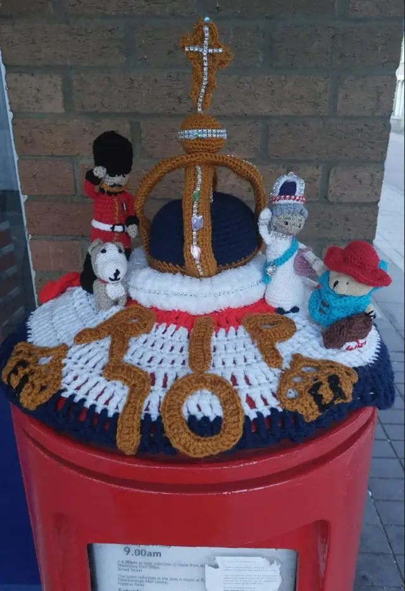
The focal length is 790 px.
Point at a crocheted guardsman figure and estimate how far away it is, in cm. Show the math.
Location: (109, 197)
Edges: (92, 292), (114, 132)
Size in pixels = √((114 − 92)² + (292 − 132)²) = 162 px
Real size ≈ 22.8 cm
Depth = focal length × real size ÷ size in pixels = 790 × 22.8 ÷ 162 = 111.2 cm
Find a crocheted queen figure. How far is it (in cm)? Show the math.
Location: (285, 244)
Edges: (284, 312), (286, 174)
Size in pixels = √((286 − 284)² + (312 − 174)²) = 138 px
Real size ≈ 18.7 cm
Depth = focal length × real size ÷ size in pixels = 790 × 18.7 ÷ 138 = 107.1 cm
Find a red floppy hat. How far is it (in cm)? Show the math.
Location: (357, 263)
Edges: (328, 249), (391, 279)
Size in pixels = √((391 − 328)² + (279 − 249)²) = 70 px
Real size ≈ 8.7 cm
Depth = focal length × real size ÷ size in pixels = 790 × 8.7 ÷ 70 = 98.2 cm
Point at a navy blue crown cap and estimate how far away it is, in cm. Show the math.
Location: (223, 231)
Edges: (150, 236), (256, 227)
Size in pixels = √((256 − 150)² + (236 − 227)²) = 106 px
Real size ≈ 14.5 cm
Depth = focal length × real size ÷ size in pixels = 790 × 14.5 ÷ 106 = 108.1 cm
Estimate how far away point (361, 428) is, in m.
1.030
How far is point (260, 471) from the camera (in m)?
0.945
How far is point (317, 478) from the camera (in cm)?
97.4
